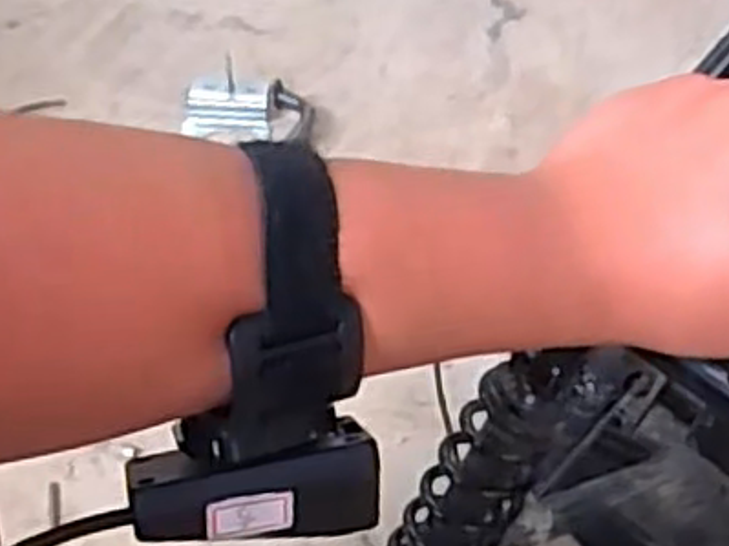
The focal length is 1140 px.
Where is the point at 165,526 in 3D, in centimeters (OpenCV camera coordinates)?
(-5.4, 6.9, 31.9)

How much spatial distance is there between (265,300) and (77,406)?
0.051m

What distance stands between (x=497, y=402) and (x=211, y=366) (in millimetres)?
230

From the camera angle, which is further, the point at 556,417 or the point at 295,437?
the point at 556,417

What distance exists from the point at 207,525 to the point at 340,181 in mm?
102

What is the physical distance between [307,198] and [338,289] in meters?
0.026

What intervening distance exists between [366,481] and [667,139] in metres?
0.135

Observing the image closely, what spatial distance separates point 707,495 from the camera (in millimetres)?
703

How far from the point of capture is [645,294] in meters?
0.332

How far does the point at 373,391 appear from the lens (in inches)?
42.45

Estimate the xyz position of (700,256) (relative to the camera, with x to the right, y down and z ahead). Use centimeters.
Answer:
(9.8, -0.5, 32.8)

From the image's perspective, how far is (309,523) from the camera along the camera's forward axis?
0.331 m

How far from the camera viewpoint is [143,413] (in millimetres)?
296

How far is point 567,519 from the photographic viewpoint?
0.712 m

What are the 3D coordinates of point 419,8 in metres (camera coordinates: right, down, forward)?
(0.071, -0.344, 1.459)

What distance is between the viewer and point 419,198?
31.3 cm

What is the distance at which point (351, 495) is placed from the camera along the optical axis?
330 millimetres

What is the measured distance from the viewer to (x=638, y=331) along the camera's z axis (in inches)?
13.43

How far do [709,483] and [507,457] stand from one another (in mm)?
261

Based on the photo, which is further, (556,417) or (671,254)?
(556,417)

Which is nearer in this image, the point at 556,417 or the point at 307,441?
the point at 307,441
